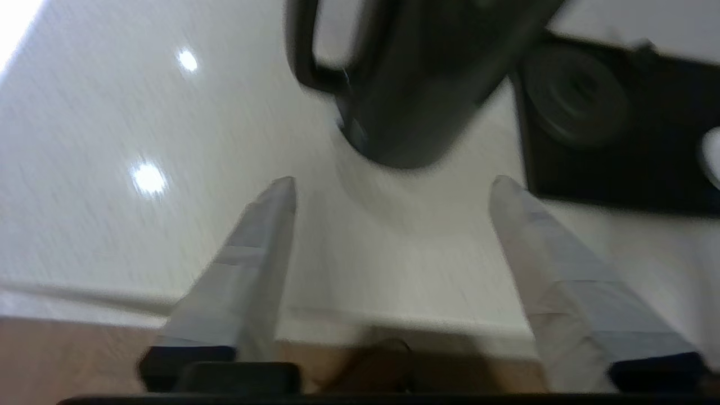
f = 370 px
* **nearer of the spot at column 483, row 332 and the kettle near column 405, row 84:** kettle near column 405, row 84
* **the spot at column 45, row 18 depth (from camera) (centimetres):** 36.1
* **direct distance the kettle near column 405, row 84–the spot at column 45, row 18 (centimetres):** 37.2
* **the spot at column 59, row 120 depth value (centimetres):** 33.0
* **the spot at column 59, row 120 ↔ the spot at column 38, row 253 distance (centimetres):** 12.3
* **the spot at column 86, row 192 range from camera (centimetres):** 31.4
